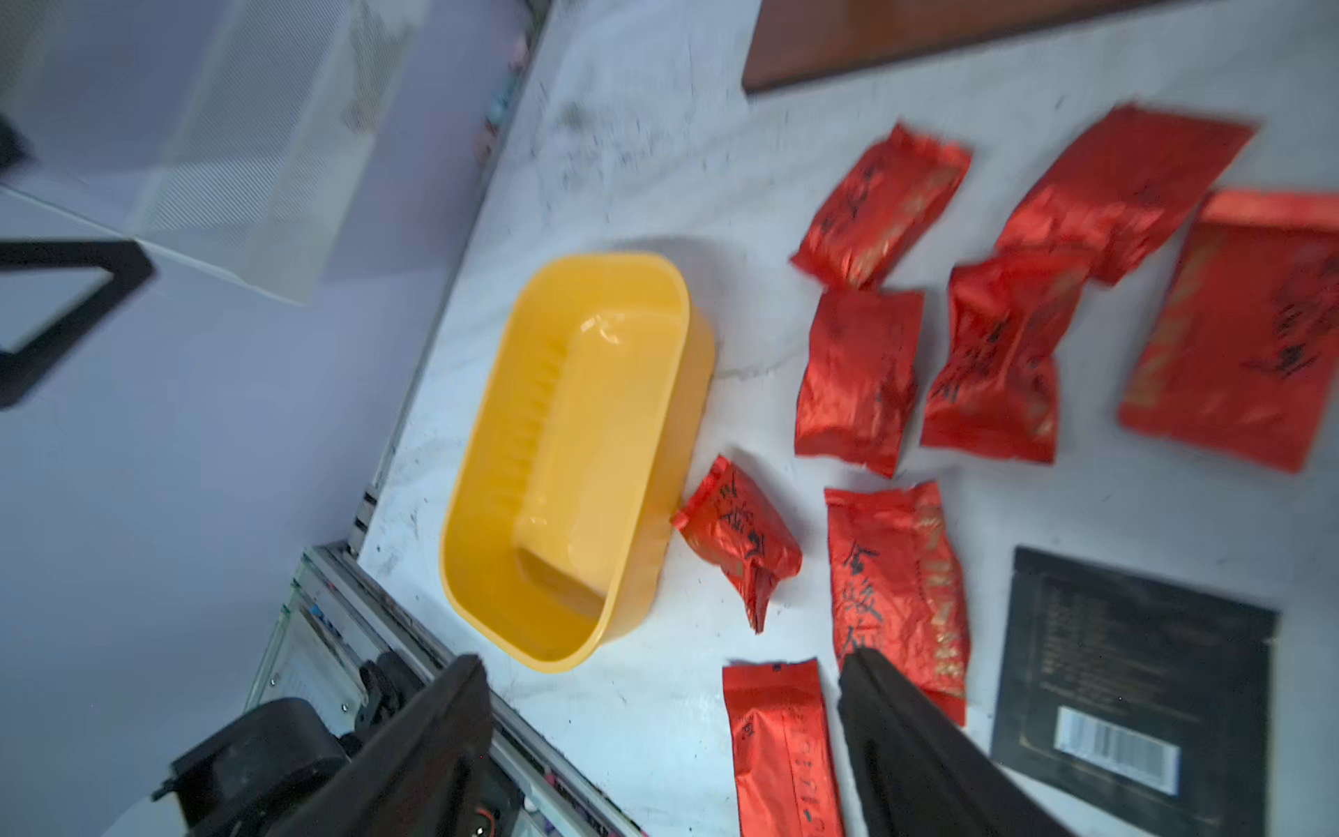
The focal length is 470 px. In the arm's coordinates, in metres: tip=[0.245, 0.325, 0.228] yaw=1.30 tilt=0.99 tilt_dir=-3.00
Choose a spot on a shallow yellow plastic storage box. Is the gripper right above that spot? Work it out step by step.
Shallow yellow plastic storage box: pixel (574, 469)
Spot straight below the gripper: (846, 651)
Error right in the picture ≈ -0.191 m
Error up in the picture ≈ 0.116 m
Picture right, in the arm's axes = (cos(yaw), sin(yaw)) = (cos(1.30), sin(1.30)) = (0.267, 0.964)
Picture up, in the arm's axes = (-sin(yaw), cos(yaw)) = (-0.964, 0.267)
Move = error right · picture right + error up · picture up = -0.191 · (0.267, 0.964) + 0.116 · (-0.964, 0.267) = (-0.163, -0.153) m
New position = tip + move = (0.245, 0.325) + (-0.163, -0.153) = (0.082, 0.172) m
Distance to move = √((-0.163)² + (-0.153)²) = 0.224 m
Lined up (within 0.02 m)? 0.224 ≥ 0.02, so no
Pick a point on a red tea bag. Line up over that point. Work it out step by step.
Red tea bag: pixel (858, 390)
Spot straight below the gripper: (846, 651)
Error right in the picture ≈ 0.027 m
Error up in the picture ≈ 0.117 m
Picture right, in the arm's axes = (cos(yaw), sin(yaw)) = (cos(1.30), sin(1.30)) = (0.267, 0.964)
Picture up, in the arm's axes = (-sin(yaw), cos(yaw)) = (-0.964, 0.267)
Move = error right · picture right + error up · picture up = 0.027 · (0.267, 0.964) + 0.117 · (-0.964, 0.267) = (-0.106, 0.057) m
New position = tip + move = (0.245, 0.325) + (-0.106, 0.057) = (0.139, 0.382) m
Distance to move = √((-0.106)² + 0.057²) = 0.120 m
Already lined up (within 0.02 m)? 0.120 ≥ 0.02, so no
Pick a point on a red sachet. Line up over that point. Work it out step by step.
Red sachet: pixel (890, 199)
Spot straight below the gripper: (846, 651)
Error right in the picture ≈ 0.062 m
Error up in the picture ≈ 0.219 m
Picture right, in the arm's axes = (cos(yaw), sin(yaw)) = (cos(1.30), sin(1.30)) = (0.267, 0.964)
Picture up, in the arm's axes = (-sin(yaw), cos(yaw)) = (-0.964, 0.267)
Move = error right · picture right + error up · picture up = 0.062 · (0.267, 0.964) + 0.219 · (-0.964, 0.267) = (-0.195, 0.118) m
New position = tip + move = (0.245, 0.325) + (-0.195, 0.118) = (0.050, 0.443) m
Distance to move = √((-0.195)² + 0.118²) = 0.228 m
Already lined up (within 0.02 m)? 0.228 ≥ 0.02, so no
